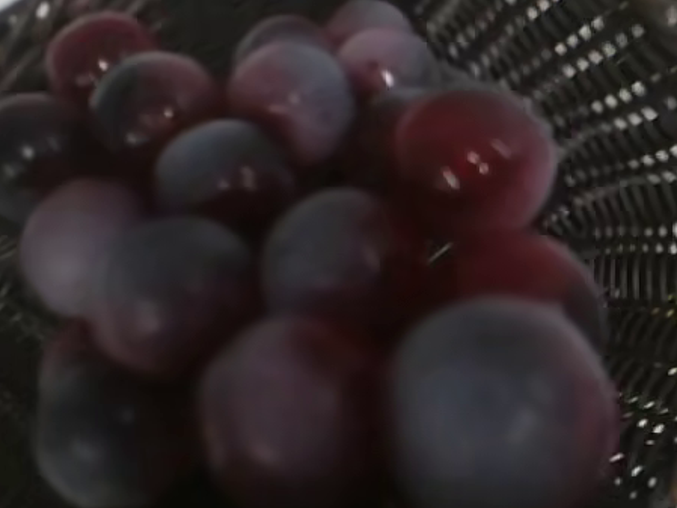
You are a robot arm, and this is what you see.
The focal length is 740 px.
depth from camera for the spot at column 608, row 254
Report lengths in inches. Reply in plain English. -> Approximately 11.1 inches.
How far is the spot at column 175, row 454 from me, looking through this camera? Report lengths in inches. Reply in plain English. -> About 3.6 inches from the camera.
i need the depth for the spot at column 15, row 58
Report lengths in inches. Reply in plain English. -> 7.7 inches, roughly.
what is distance of the spot at column 142, row 489 to the camera
Report lengths in inches. Reply in plain English. -> The camera is 3.6 inches from the spot at column 142, row 489.
